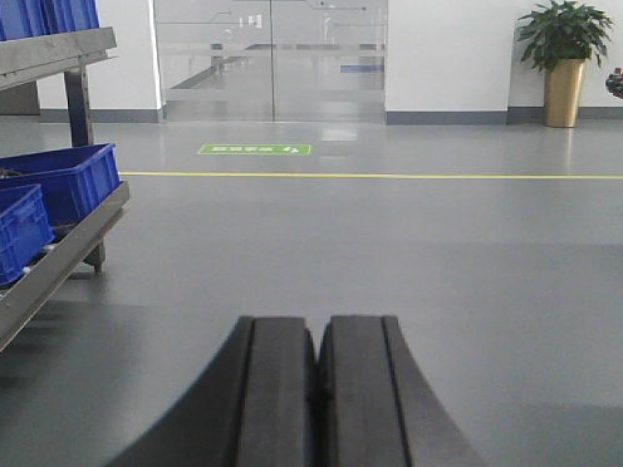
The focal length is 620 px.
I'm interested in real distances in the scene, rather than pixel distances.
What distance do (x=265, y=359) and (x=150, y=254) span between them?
2569 millimetres

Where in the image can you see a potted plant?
(565, 49)

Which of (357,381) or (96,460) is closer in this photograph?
(357,381)

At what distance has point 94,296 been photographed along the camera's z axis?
7.329 ft

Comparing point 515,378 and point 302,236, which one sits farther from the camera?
point 302,236

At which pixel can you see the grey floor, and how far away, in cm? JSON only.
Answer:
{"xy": [459, 232], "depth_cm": 278.0}

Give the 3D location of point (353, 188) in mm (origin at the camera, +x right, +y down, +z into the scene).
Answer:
(230, -246, 3396)

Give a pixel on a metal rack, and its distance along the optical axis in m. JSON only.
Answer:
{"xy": [6, 62], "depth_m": 1.386}

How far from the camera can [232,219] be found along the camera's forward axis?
9.766 feet

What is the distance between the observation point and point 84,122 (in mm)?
2200

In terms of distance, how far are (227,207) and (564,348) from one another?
1755 millimetres

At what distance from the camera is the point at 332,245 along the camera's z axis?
104.74 inches

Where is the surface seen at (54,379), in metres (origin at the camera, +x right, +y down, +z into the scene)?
(-0.714, 0.404, 1.771)

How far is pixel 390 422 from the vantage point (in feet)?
0.301

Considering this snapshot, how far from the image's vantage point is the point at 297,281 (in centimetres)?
232.9

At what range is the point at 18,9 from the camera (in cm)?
151.7

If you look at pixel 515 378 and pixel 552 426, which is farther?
pixel 515 378

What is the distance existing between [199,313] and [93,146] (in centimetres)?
70.3

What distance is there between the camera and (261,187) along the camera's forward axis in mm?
3436

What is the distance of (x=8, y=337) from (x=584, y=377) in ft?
4.834
